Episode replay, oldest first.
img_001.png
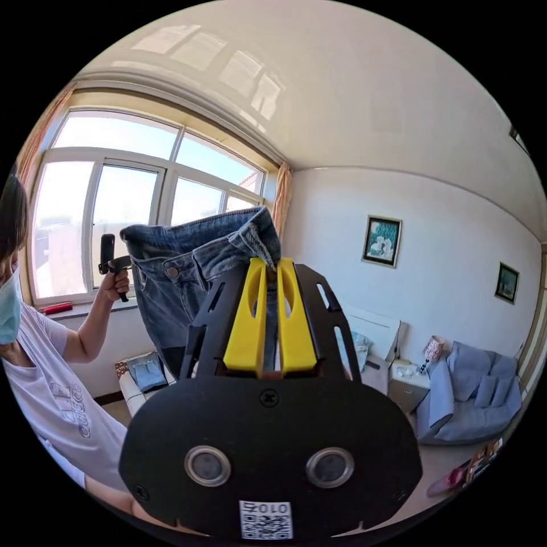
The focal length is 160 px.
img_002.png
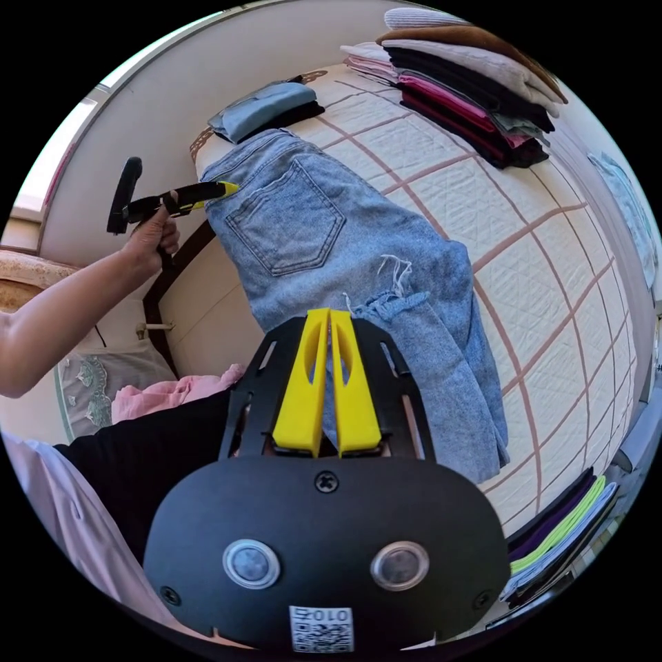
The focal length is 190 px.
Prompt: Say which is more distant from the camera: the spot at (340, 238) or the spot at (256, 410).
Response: the spot at (340, 238)

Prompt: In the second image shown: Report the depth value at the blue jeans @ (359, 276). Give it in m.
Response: 0.32m

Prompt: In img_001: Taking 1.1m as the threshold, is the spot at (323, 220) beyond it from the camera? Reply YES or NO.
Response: YES

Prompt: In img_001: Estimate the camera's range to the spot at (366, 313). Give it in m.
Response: 2.02m

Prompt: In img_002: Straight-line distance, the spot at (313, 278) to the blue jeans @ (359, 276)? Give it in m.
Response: 0.08m

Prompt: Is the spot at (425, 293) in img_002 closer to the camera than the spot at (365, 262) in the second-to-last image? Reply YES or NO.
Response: YES

